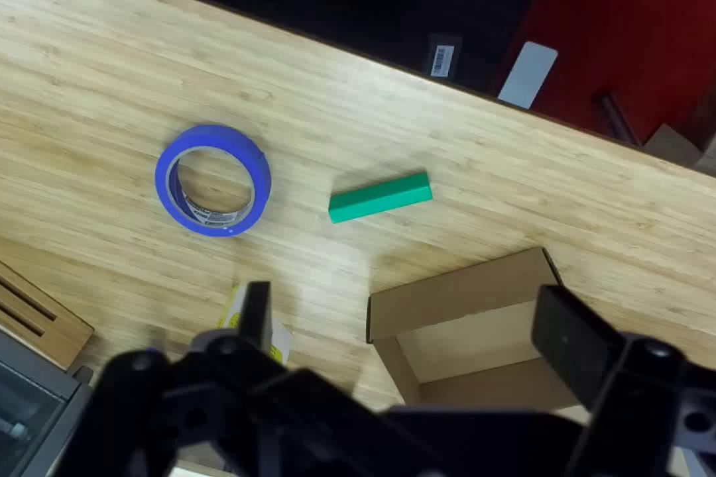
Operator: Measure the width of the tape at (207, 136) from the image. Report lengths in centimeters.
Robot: Close to 10.1 centimeters.
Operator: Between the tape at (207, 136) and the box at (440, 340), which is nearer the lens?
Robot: Should be the tape.
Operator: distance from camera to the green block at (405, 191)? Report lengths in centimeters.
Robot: Around 41.4 centimeters.
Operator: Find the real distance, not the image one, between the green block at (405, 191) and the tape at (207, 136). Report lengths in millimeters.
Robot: Around 173 millimeters.
